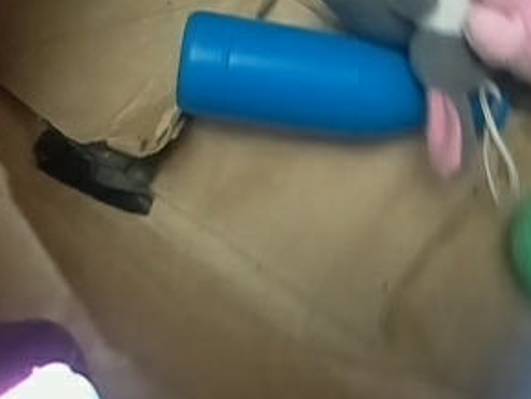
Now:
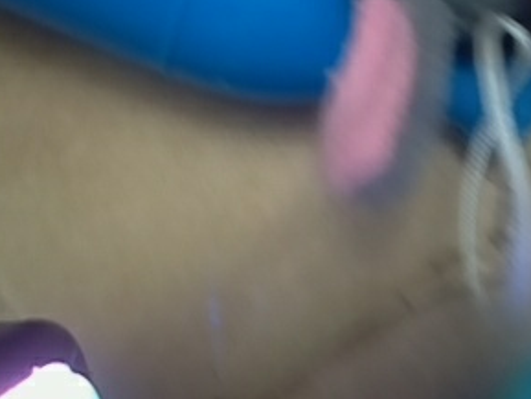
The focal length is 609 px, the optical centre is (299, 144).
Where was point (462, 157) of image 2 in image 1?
[481, 143]
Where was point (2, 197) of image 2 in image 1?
[247, 211]
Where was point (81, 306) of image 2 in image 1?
[302, 254]
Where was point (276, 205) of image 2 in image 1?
[387, 181]
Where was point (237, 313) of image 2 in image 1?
[381, 239]
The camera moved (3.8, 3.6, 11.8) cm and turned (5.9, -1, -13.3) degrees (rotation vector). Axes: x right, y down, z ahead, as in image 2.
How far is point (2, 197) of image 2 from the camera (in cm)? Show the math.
In image 1: (247, 211)
Lens distortion: small
With the camera's turn undone = (247, 211) rotated by (-5.9, 1, 13.3) degrees = (235, 262)
Disparity in x = 235 - 2 = 233 px
Pixels from centre = 235 - 299 = -64 px
Depth = (focal length * move right - pixels from centre * move ahead) / disparity = (609 * 3.8 - (-64) * 11.8) / 233 = (2314.2 - (-755.2)) / 233 = 3069.4 / 233 = 13.2 cm
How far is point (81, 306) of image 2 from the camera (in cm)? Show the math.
In image 1: (302, 254)
Lens distortion: small
With the camera's turn undone = (302, 254) rotated by (-5.9, 1, 13.3) degrees = (279, 319)
Disparity in x = 279 - 81 = 198 px
Pixels from centre = 279 - 299 = -20 px
Depth = (focal length * move right - pixels from centre * move ahead) / disparity = (609 * 3.8 - (-20) * 11.8) / 198 = (2314.2 - (-236)) / 198 = 2550.2 / 198 = 12.9 cm
